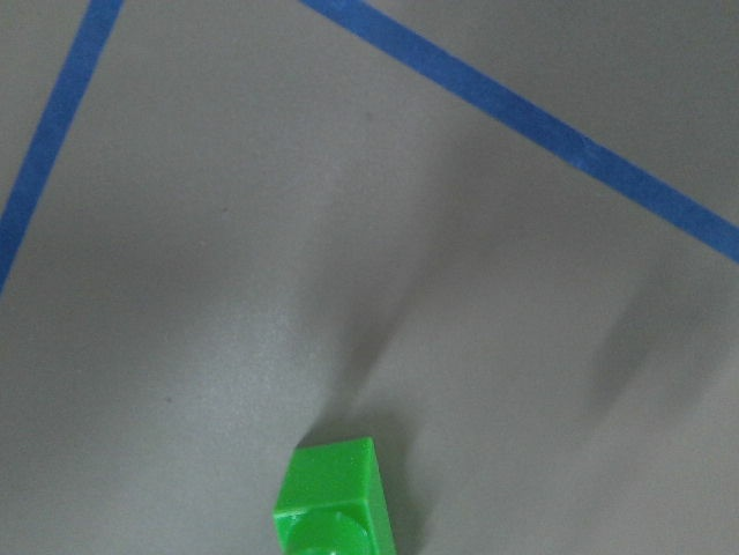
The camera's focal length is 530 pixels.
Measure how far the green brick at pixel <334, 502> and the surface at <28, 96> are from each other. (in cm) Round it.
around 17 cm
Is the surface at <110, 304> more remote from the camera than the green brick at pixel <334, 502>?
yes
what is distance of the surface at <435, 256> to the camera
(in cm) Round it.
around 19 cm
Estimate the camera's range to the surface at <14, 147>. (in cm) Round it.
around 19 cm
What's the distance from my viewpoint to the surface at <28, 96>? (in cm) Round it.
around 18 cm
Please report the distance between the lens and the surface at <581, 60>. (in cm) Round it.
around 17 cm
